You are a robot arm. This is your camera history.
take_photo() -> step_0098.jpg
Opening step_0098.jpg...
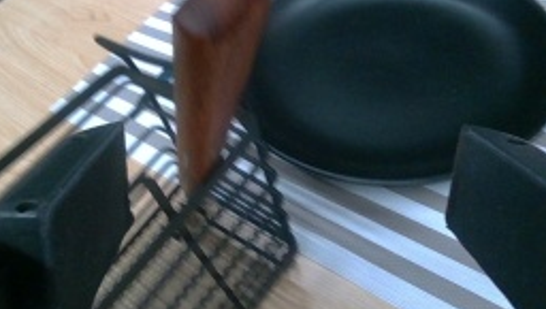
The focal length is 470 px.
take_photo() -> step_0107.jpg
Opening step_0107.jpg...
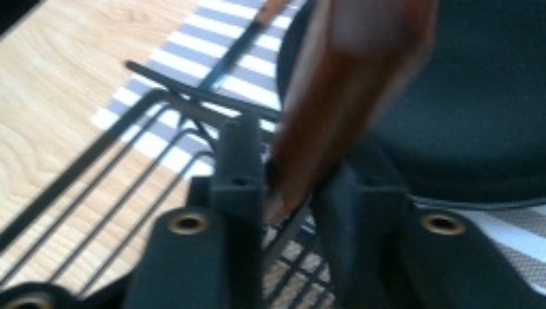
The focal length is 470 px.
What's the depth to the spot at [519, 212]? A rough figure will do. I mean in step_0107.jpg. 233 mm
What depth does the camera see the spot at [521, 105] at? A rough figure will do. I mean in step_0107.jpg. 254 mm
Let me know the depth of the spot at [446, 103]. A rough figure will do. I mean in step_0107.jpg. 267 mm
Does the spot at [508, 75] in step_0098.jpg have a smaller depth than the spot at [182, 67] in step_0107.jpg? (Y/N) Y
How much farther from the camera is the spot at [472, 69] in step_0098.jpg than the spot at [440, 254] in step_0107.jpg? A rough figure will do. 241 mm
